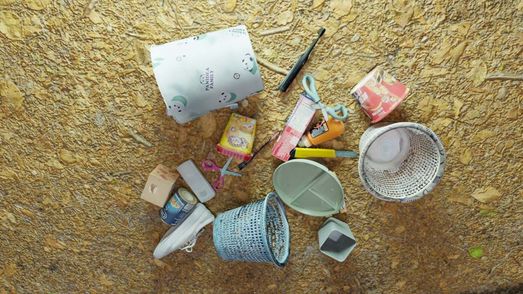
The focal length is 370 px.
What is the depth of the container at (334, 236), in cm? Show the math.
Opposite edges: (318, 229), (354, 247)
Real size parallel to the image plane ≈ 12.8 cm
Apparent size = √((354 - 318)² + (247 - 229)²) = 40 px
Distance = focal length · real size / apparent size = 370 · 12.8 / 40 = 118.4 cm
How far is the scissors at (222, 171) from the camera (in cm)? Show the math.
Opposite edges: (205, 159), (221, 189)
Real size parallel to the image plane ≈ 10.8 cm
Apparent size = √((221 - 205)² + (189 - 159)²) = 34 px
Distance = focal length · real size / apparent size = 370 · 10.8 / 34 = 117.5 cm
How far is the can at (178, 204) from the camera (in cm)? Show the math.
Opposite edges: (191, 192), (164, 222)
Real size parallel to the image plane ≈ 13.1 cm
Apparent size = √((191 - 164)² + (222 - 192)²) = 40 px
Distance = focal length · real size / apparent size = 370 · 13.1 / 40 = 121.2 cm
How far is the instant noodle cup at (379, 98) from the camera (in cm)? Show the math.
Opposite edges: (370, 122), (407, 88)
Real size parallel to the image plane ≈ 14.0 cm
Apparent size = √((407 - 370)² + (122 - 88)²) = 50 px
Distance = focal length · real size / apparent size = 370 · 14.0 / 50 = 103.6 cm
